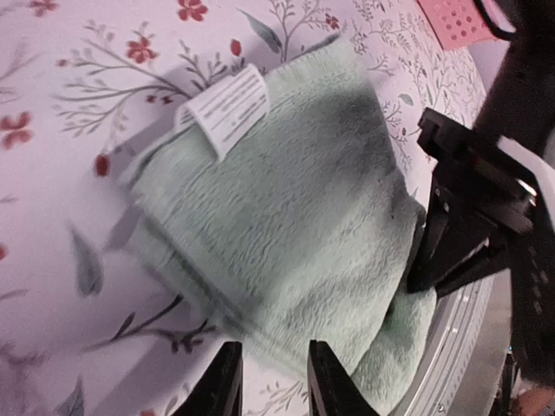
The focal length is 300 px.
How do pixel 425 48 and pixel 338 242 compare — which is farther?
pixel 425 48

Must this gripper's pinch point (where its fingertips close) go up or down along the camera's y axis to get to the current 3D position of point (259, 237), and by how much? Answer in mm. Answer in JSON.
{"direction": "up", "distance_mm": 38}

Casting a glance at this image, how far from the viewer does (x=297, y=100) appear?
0.135m

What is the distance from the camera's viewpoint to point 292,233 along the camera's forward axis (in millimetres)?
126

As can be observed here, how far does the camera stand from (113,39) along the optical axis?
0.307 feet

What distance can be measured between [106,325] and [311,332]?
8.4 cm

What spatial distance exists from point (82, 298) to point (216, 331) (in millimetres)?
54

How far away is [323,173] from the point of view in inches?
5.44

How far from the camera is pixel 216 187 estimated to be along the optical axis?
110 millimetres

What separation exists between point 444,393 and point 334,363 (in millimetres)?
292

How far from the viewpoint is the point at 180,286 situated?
0.344ft

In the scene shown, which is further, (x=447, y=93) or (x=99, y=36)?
(x=447, y=93)

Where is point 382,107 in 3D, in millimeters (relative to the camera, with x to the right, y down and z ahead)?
(78, -70, 197)

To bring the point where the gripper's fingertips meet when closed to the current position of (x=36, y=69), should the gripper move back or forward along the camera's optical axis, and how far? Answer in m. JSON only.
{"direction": "back", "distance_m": 0.018}

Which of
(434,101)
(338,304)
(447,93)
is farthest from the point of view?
(447,93)

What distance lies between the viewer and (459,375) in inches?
10.72

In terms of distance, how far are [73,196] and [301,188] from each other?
93 millimetres

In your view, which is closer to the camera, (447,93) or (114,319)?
(114,319)

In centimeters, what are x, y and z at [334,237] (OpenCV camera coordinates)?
(2.8, 1.6, 13.6)

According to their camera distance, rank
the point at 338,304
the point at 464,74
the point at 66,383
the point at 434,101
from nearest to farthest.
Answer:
the point at 66,383, the point at 338,304, the point at 434,101, the point at 464,74

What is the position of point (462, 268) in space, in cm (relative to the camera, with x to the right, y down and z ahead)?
(10.5, 3.6, 14.0)

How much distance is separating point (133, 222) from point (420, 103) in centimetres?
25.4

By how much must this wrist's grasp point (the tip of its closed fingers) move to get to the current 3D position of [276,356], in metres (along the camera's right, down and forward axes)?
(0.000, 0.016, 0.026)

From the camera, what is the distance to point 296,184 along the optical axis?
0.424ft

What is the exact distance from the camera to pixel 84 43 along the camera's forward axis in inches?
3.41

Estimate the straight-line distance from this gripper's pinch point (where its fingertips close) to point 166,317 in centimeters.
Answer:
4.3

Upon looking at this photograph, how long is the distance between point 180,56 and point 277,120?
0.167 feet
